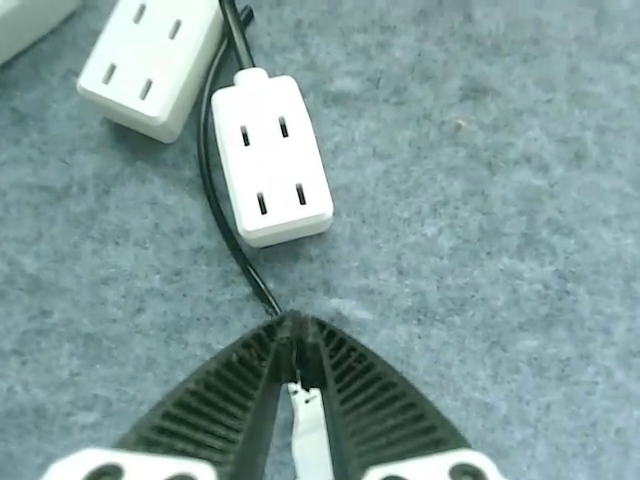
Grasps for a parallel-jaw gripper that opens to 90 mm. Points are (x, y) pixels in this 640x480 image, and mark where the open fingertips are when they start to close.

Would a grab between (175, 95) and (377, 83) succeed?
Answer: No

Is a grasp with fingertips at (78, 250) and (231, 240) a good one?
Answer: No

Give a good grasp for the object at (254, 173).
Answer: [[195, 177], [347, 141]]

